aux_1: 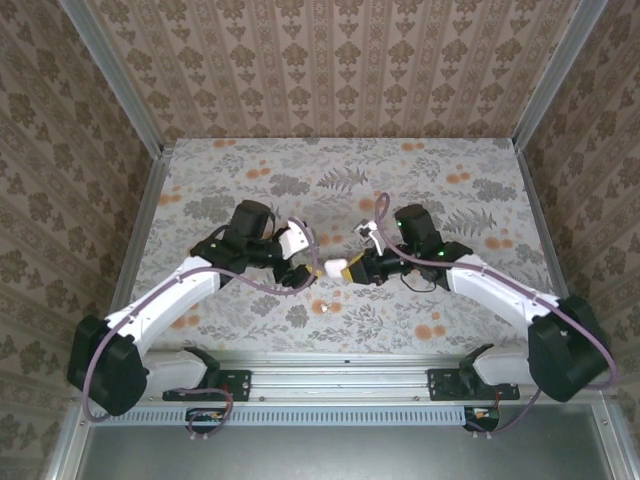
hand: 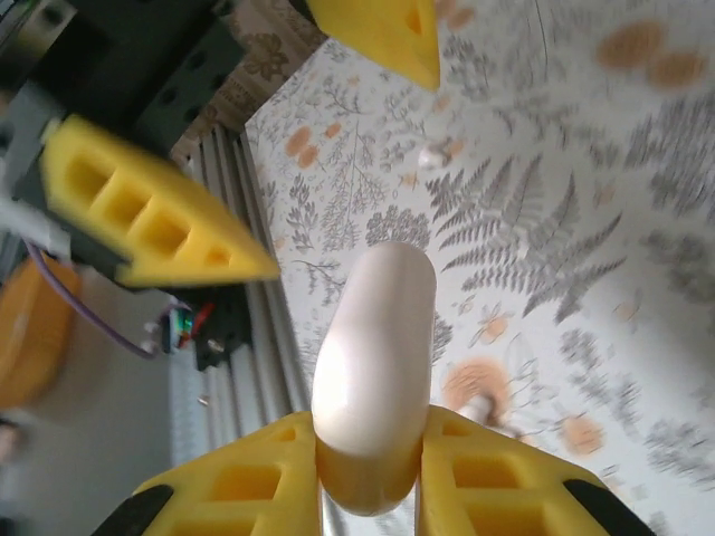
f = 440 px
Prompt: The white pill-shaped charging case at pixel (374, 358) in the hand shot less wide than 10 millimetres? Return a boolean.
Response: false

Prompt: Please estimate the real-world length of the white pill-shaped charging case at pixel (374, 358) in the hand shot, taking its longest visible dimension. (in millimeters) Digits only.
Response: 58

